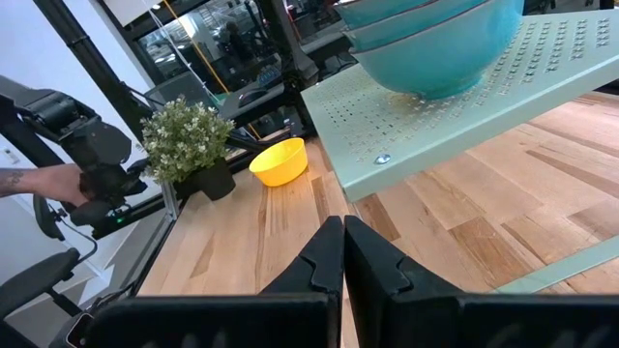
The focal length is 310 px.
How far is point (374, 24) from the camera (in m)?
0.183
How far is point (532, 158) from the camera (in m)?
0.360
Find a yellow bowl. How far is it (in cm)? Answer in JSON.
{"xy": [291, 164], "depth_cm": 58.5}
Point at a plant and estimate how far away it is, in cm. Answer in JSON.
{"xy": [186, 130], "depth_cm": 58.9}
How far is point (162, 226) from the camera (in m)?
0.704
